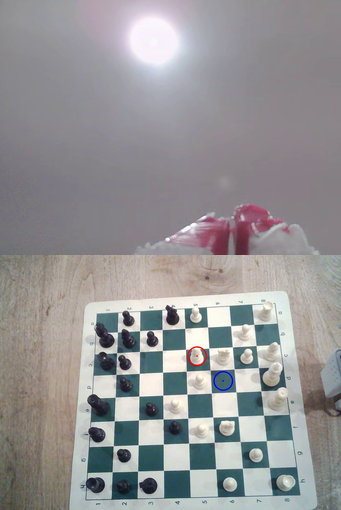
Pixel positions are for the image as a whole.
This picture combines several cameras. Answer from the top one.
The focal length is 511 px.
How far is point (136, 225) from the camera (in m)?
1.367
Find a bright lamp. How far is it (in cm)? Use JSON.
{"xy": [153, 41], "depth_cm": 148.8}
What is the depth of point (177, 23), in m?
1.500
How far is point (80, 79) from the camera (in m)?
1.461
